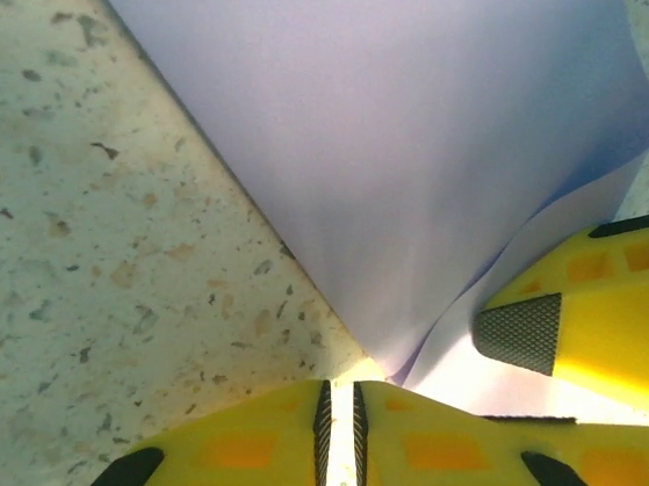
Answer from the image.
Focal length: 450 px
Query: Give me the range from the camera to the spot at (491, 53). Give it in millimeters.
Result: 90mm
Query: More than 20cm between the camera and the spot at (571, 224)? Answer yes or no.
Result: No
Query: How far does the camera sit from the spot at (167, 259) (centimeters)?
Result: 7.3cm
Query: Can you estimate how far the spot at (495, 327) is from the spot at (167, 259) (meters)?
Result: 0.083m
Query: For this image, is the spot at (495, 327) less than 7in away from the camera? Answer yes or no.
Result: Yes
